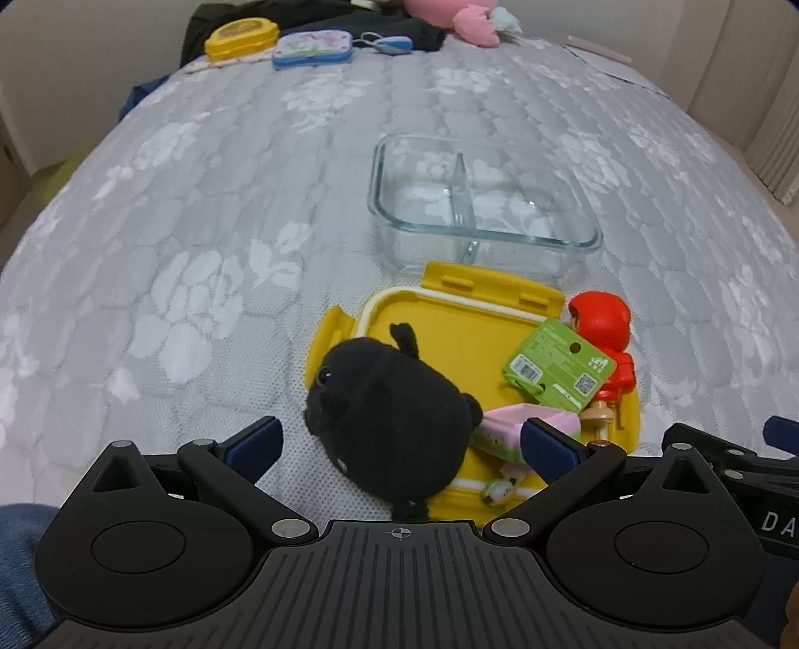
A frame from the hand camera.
**If the black plush near 389,420 tows the yellow lid near 242,37 behind it, which way is the pair heading in the image, right or left?**
right

**Suppose someone exchanges the positions of the yellow lid near 242,37 and the pink plush near 467,16; where would the pink plush near 467,16 sit relative to the yellow lid near 242,37 in the photo, right or left?**
left

